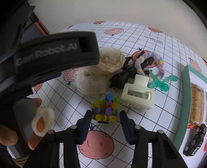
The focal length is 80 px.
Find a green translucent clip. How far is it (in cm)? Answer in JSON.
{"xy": [163, 81], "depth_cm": 11.6}
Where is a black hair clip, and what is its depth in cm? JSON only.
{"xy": [124, 76], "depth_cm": 12.3}
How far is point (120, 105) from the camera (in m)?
0.137
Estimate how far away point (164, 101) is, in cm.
11.8
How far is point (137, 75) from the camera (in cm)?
11.4
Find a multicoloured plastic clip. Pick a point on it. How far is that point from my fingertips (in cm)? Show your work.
Where the fingertips would meet: pixel (105, 112), depth ≈ 12.9 cm
Multicoloured plastic clip: pixel (105, 109), depth ≈ 10.6 cm
Ahead = object depth - fingertip depth = 10.6 - 12.9 = -2.3 cm
Right of the fingertips ≈ 0.0 cm
Down from the fingertips ≈ -1.1 cm
Distance = √(ahead² + right² + down²) = √((-2.3)² + 0.0² + (-1.1)²) = 2.5 cm
